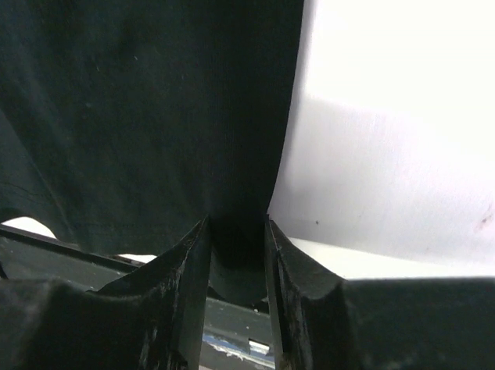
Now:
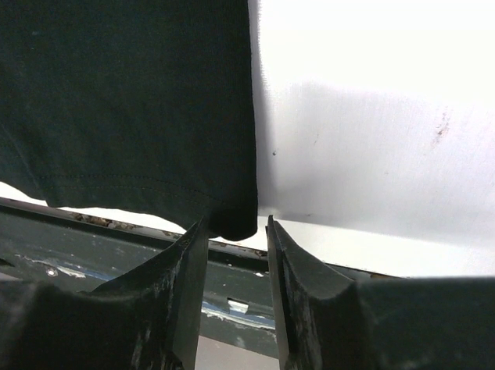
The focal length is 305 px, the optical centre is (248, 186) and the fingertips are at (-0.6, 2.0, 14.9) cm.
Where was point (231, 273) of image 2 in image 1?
[257, 318]
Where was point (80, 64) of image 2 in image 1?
[129, 127]
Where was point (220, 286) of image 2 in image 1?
[243, 328]
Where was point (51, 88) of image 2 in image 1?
[96, 148]
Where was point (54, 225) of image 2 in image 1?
[78, 259]
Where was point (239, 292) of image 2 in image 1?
[261, 334]
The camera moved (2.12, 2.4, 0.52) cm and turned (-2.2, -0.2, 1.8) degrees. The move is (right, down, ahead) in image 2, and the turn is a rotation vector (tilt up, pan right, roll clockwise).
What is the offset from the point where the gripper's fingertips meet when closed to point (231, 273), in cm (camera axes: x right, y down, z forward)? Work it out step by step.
In image 1: (257, 318)
Lens distortion: small
Without the rotation = (257, 318) rotated by (2.2, 0.2, -1.8) degrees = (262, 304)
Disparity in x = 262 - 231 = 31 px
Pixels from centre = 262 - 248 = 14 px
Depth = (focal length * move right - pixels from centre * move ahead) / disparity = (305 * 2.12 - 14 * 0.52) / 31 = (646.6 - 7.28) / 31 = 639.32 / 31 = 20.6 cm
Right of the camera = (x - centre x) * depth / focal length = (231 - 248) * 20.6 / 305 = -1.1 cm
Down from the camera = (y - centre y) * depth / focal length = (273 - 186) * 20.6 / 305 = 5.9 cm
From the fingertips = (right, down, depth) - fingertips = (-1.1, 5.9, 20.6) - (-0.6, 2.0, 14.9) = (-0.5, 3.9, 5.7) cm
Between the fingers? no
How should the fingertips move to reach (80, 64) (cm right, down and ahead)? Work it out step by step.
In image 1: (129, 127)
Lens distortion: small
Without the rotation = (129, 127) rotated by (2.2, 0.2, -1.8) degrees = (127, 119)
Disparity in y = 119 - 64 = 55 px
Pixels from centre = 119 - 186 = -67 px
Depth = (focal length * move down - pixels from centre * move ahead) / disparity = (305 * 2.4 - (-67) * 0.52) / 55 = (732 - (-34.84)) / 55 = 766.84 / 55 = 13.9 cm
Right of the camera = (x - centre x) * depth / focal length = (80 - 248) * 13.9 / 305 = -7.7 cm
Down from the camera = (y - centre y) * depth / focal length = (64 - 186) * 13.9 / 305 = -5.6 cm
From the fingertips = (right, down, depth) - fingertips = (-7.7, -5.6, 13.9) - (-0.6, 2.0, 14.9) = (-7.1, -7.6, -1.0) cm
Between the fingers? no
